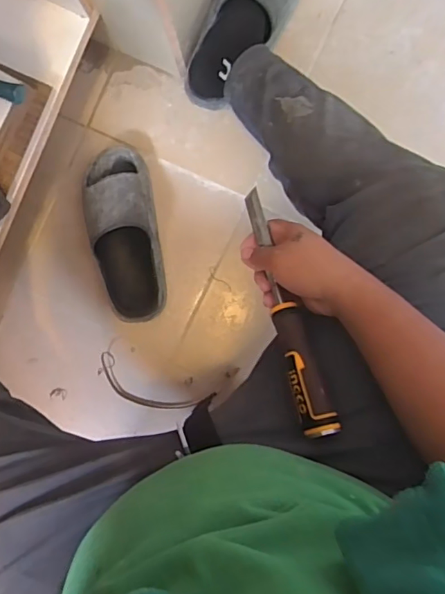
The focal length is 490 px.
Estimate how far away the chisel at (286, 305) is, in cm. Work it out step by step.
Edges: (252, 189), (324, 437)
True span across the line of sight ≈ 26.3 cm
Apparent span = sqrt((324 - 252)^2 + (437 - 189)^2) = 258 px
Distance = focal length * true span / apparent span = 490 * 26.3 / 258 = 49.9 cm
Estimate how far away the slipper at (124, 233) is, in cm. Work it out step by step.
Edges: (110, 147), (135, 322)
True span across the line of sight ≈ 28.7 cm
Apparent span = sqrt((135 - 110)^2 + (322 - 147)^2) = 177 px
Distance = focal length * true span / apparent span = 490 * 28.7 / 177 = 79.5 cm
